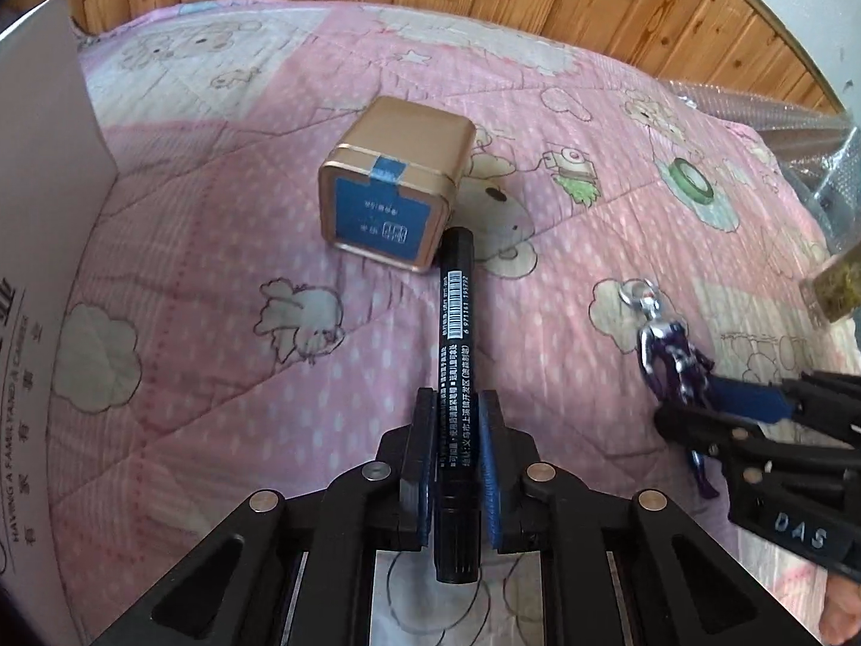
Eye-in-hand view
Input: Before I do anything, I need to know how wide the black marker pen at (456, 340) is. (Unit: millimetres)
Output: approximately 13 millimetres
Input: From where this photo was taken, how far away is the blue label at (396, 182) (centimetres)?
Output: approximately 11.5 centimetres
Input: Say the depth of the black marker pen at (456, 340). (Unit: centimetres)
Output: approximately 13.0 centimetres
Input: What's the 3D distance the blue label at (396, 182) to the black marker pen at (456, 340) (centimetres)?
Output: approximately 5.8 centimetres
